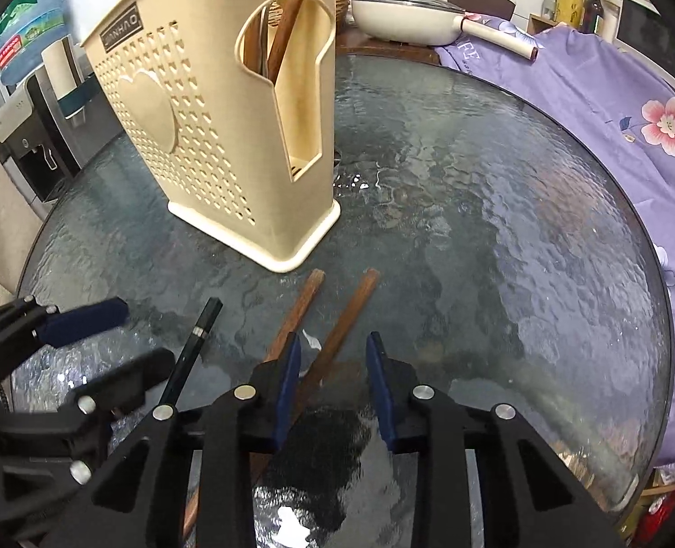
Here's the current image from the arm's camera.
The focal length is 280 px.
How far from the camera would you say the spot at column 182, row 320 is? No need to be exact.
Estimated at 14 centimeters.
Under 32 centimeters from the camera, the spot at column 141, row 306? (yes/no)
yes
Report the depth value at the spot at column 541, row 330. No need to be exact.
About 13 centimeters.
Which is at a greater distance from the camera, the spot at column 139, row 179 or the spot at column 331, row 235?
The spot at column 139, row 179 is the more distant one.
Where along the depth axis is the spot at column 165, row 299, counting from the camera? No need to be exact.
Looks like 15 centimeters.
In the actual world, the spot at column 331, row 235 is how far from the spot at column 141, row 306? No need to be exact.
It's about 14 centimeters.
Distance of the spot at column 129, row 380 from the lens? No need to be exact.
Looks like 8 centimeters.
